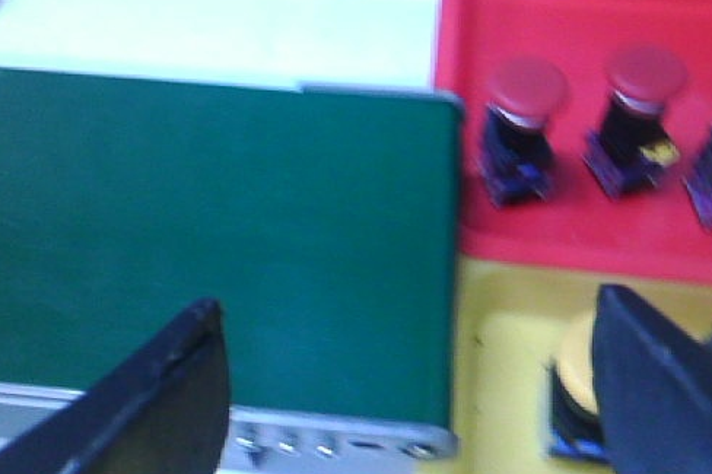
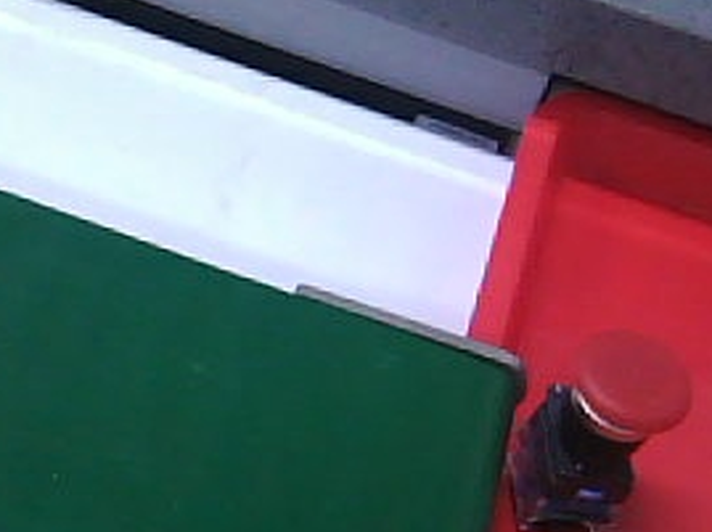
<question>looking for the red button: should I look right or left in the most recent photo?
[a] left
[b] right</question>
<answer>[b]</answer>
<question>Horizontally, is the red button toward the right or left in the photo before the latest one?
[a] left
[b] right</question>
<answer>[b]</answer>
